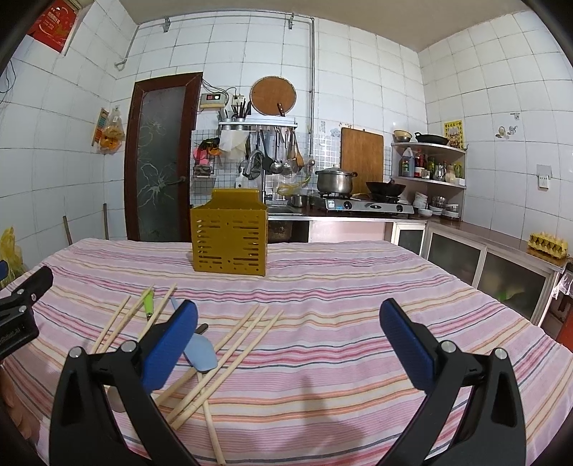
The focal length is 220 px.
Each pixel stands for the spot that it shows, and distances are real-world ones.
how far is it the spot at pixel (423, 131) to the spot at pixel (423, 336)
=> 2582 mm
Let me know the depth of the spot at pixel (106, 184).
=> 1431 mm
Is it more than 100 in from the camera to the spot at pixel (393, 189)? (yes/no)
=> no
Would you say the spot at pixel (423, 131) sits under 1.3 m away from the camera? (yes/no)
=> no
